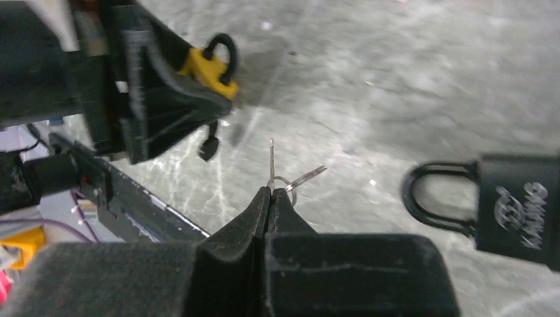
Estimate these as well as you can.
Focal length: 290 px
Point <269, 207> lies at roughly 110 mm from the camera.
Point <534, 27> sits 137 mm from the camera.
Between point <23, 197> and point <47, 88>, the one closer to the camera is point <47, 88>.
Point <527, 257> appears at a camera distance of 140 mm.
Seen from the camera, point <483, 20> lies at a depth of 147 mm.
